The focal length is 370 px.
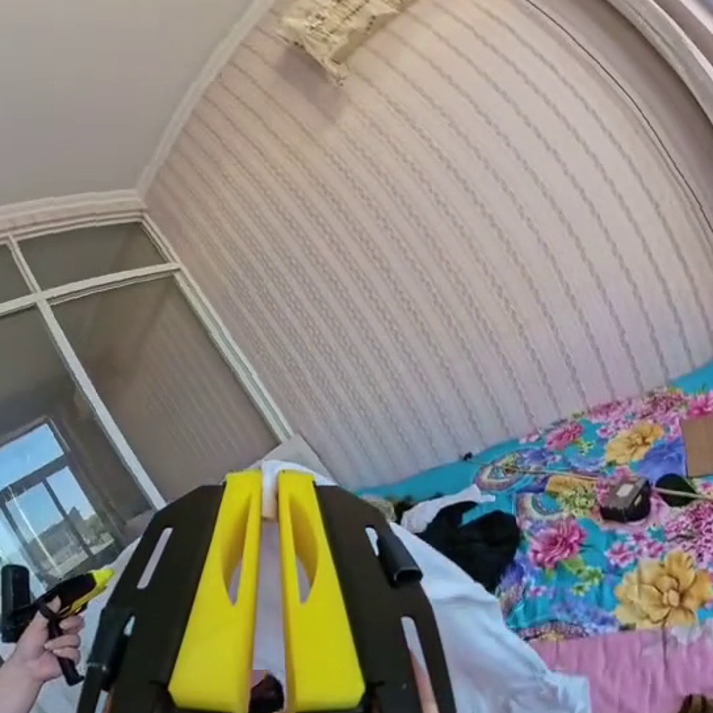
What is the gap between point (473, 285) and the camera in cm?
141.8

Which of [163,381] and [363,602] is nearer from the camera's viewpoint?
[363,602]

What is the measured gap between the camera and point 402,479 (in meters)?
1.700

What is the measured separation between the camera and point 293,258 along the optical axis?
167.2 cm

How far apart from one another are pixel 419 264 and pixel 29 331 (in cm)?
160.8

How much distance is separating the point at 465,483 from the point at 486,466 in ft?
0.355

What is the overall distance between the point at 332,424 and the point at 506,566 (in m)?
1.176

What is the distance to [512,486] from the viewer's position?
1098 mm

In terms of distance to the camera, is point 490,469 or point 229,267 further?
point 229,267

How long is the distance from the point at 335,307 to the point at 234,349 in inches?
24.84

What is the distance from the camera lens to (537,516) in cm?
88.2

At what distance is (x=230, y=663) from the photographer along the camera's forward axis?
1.82 inches

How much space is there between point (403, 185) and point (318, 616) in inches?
61.05

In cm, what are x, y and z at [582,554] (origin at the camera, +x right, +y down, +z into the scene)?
(52.1, 37.3, 66.6)

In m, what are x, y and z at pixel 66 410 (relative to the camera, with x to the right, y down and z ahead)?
(-1.149, 0.146, 1.166)

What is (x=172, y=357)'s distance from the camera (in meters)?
1.730

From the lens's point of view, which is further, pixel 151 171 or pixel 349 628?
pixel 151 171

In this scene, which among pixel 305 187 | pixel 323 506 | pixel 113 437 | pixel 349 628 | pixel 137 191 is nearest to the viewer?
pixel 349 628

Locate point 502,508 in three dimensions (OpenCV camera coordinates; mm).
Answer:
(452, 414, 1011)

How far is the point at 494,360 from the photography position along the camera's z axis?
1.442m

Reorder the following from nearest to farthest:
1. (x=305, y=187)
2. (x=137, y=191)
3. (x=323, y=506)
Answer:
(x=323, y=506) → (x=305, y=187) → (x=137, y=191)

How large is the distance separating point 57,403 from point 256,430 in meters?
1.040

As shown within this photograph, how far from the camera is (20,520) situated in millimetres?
823
